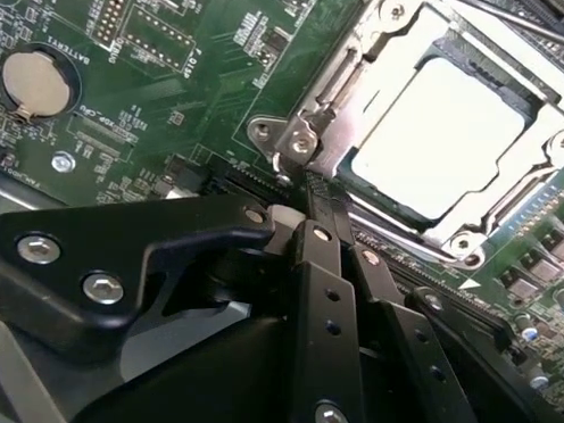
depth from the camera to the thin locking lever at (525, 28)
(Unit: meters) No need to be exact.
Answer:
0.13 m
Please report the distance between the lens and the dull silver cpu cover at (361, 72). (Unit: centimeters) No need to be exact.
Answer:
13 cm
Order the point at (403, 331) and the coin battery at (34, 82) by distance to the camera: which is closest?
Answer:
the point at (403, 331)
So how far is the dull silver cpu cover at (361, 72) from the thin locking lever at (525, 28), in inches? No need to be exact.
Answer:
2 in
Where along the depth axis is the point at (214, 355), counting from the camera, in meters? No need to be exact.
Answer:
0.07 m
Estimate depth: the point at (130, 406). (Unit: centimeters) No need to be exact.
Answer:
6 cm
